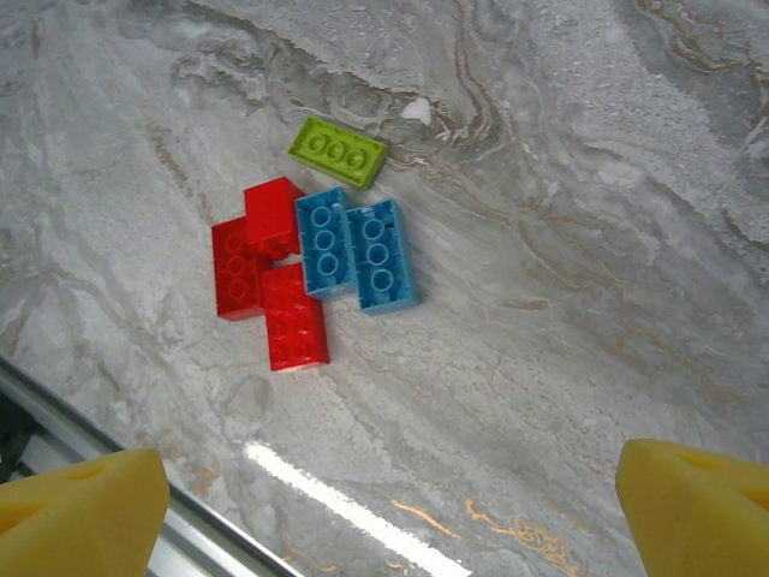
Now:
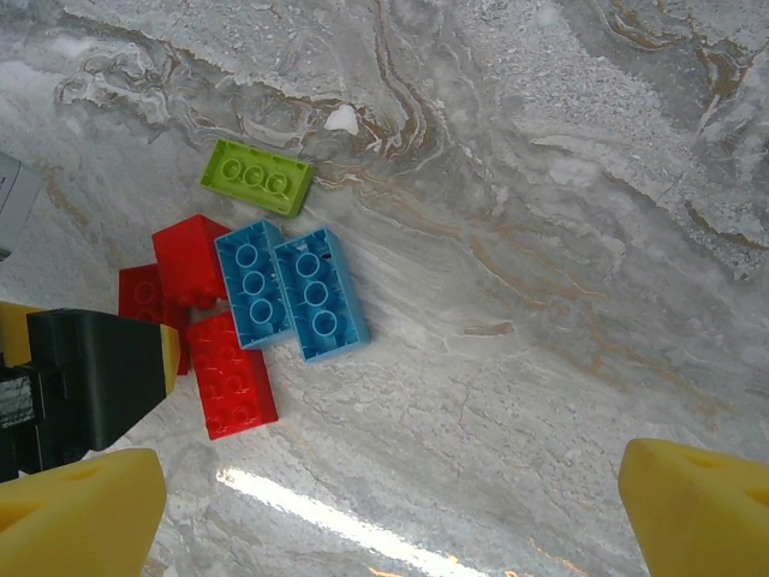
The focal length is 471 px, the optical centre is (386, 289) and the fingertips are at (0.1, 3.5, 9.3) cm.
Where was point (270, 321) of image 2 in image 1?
[334, 274]
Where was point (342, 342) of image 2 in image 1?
[395, 298]
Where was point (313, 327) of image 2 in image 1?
[371, 282]
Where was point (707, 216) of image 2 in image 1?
[741, 225]
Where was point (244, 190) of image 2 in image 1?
[325, 162]
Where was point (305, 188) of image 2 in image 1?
[378, 165]
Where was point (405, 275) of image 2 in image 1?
[456, 250]
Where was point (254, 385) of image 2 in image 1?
[313, 328]
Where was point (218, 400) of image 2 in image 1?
[280, 339]
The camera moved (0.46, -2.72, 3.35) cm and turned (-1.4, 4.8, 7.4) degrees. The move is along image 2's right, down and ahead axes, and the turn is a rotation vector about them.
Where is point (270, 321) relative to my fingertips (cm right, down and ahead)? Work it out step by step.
In image 1: (334, 274)
Lens distortion: small
Corrected for the turn = (334, 274) rotated by (1.4, -4.8, -7.4) degrees = (291, 272)
Shift in y = 272 - 321 = -49 px
Pixels from centre = 272 - 289 = -17 px
Depth = (focal length · move down - pixels from centre · move ahead) / shift = (471 · (-2.72) - (-17) · 3.35) / (-49) = (-1281.12 - (-56.95)) / (-49) = -1224.17 / (-49) = 25.0 cm
Right of the camera = (x - centre x) · depth / focal length = (270 - 386) · 25.0 / 471 = -6.2 cm
Down from the camera = (y - centre y) · depth / focal length = (321 - 289) · 25.0 / 471 = 1.7 cm
From the fingertips = (right, down, depth) - fingertips = (-6.2, 1.7, 25.0) - (0.1, 3.5, 9.3) = (-6.3, -1.8, 15.7) cm
Between the fingers? no
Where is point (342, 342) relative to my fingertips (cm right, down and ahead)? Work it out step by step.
In image 1: (395, 298)
Lens distortion: small
Corrected for the turn = (395, 298) rotated by (1.4, -4.8, -7.4) degrees = (356, 288)
Shift in y = 288 - 342 = -54 px
Pixels from centre = 288 - 289 = -1 px
Depth = (focal length · move down - pixels from centre · move ahead) / shift = (471 · (-2.72) - (-1) · 3.35) / (-54) = (-1281.12 - (-3.35)) / (-54) = -1277.77 / (-54) = 23.7 cm
Right of the camera = (x - centre x) · depth / focal length = (342 - 386) · 23.7 / 471 = -2.2 cm
Down from the camera = (y - centre y) · depth / focal length = (342 - 289) · 23.7 / 471 = 2.7 cm
From the fingertips = (right, down, depth) - fingertips = (-2.2, 2.7, 23.7) - (0.1, 3.5, 9.3) = (-2.3, -0.8, 14.4) cm
Between the fingers? no
